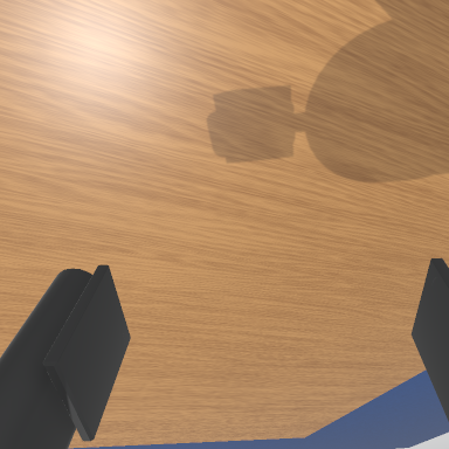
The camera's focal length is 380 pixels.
Looking at the image, does the point at (361,7) sit to the right of the end effector?
A. No
B. Yes

B

do i go right to grab the point at (92,52)?
A. Yes
B. No

B

What advance is still needed to bring the fingertips level with the point at (92,52)?
A. 89 mm
B. 176 mm

A

